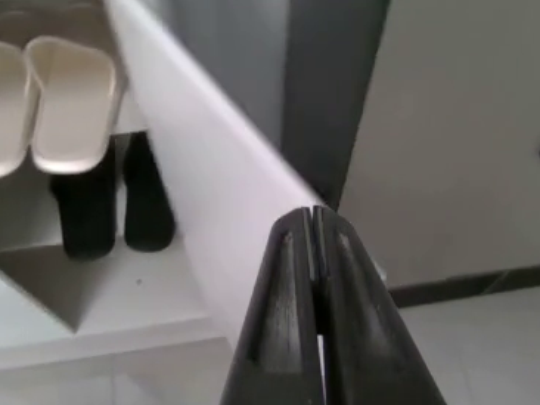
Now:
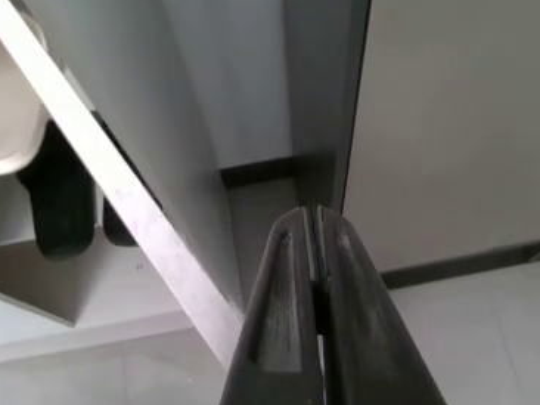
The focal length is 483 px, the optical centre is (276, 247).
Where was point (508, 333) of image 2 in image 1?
[464, 356]
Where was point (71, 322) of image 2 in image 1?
[73, 328]
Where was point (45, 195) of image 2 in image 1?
[73, 206]
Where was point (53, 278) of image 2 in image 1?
[58, 288]
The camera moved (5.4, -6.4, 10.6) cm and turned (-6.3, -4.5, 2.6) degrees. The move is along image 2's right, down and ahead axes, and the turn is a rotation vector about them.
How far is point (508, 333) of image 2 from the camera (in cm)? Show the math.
In image 1: (464, 356)
Lens distortion: small
With the camera's turn undone = (464, 356) rotated by (6.3, 4.5, -2.6) degrees = (509, 295)
Shift in y = 295 - 333 = -38 px
Pixels from centre = 295 - 247 = 48 px
Depth = (focal length · move down - pixels from centre · move ahead) / shift = (483 · (-6.4) - 48 · 10.6) / (-38) = (-3091.2 - 508.8) / (-38) = -3600 / (-38) = 94.7 cm
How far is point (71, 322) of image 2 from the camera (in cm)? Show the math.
In image 1: (73, 328)
Lens distortion: small
With the camera's turn undone = (73, 328) rotated by (6.3, 4.5, -2.6) degrees = (121, 281)
Shift in x = 121 - 71 = 50 px
Pixels from centre = 121 - 276 = -155 px
Depth = (focal length · move right - pixels from centre · move ahead) / shift = (483 · 5.4 - (-155) · 10.6) / 50 = (2608.2 - (-1643)) / 50 = 4251.2 / 50 = 85.0 cm
